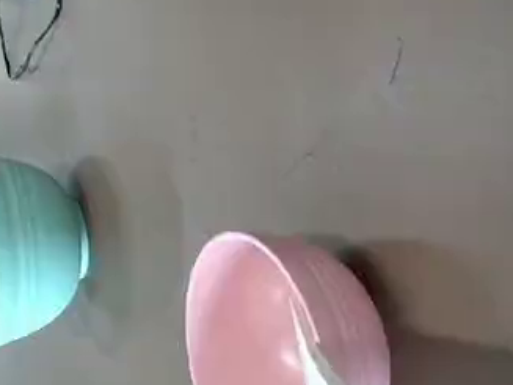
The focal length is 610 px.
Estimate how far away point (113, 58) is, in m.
0.532
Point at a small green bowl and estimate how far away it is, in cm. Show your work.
Pixel: (25, 239)
Opposite edges: (9, 161), (42, 326)
Size in pixels = √((42 − 9)² + (326 − 161)²) = 168 px
Physical size ≈ 16.4 cm
Distance from the camera = focal length × physical size ÷ size in pixels = 610 × 16.4 ÷ 168 = 59.5 cm
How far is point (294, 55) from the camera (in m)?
0.312
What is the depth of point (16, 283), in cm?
54.7
